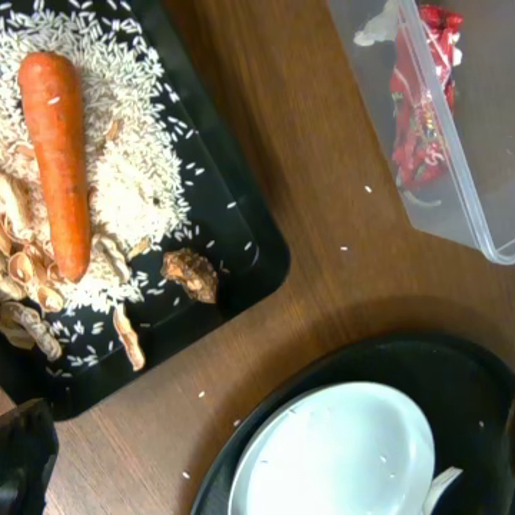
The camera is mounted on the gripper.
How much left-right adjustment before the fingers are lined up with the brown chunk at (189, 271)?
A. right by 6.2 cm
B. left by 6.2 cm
B
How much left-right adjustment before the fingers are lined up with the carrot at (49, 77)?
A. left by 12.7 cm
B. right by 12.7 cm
A
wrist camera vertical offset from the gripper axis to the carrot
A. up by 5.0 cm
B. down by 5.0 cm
A
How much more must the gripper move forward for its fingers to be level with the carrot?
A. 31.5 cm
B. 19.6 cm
B
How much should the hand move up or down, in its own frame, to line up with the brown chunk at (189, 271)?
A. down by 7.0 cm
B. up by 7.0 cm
A
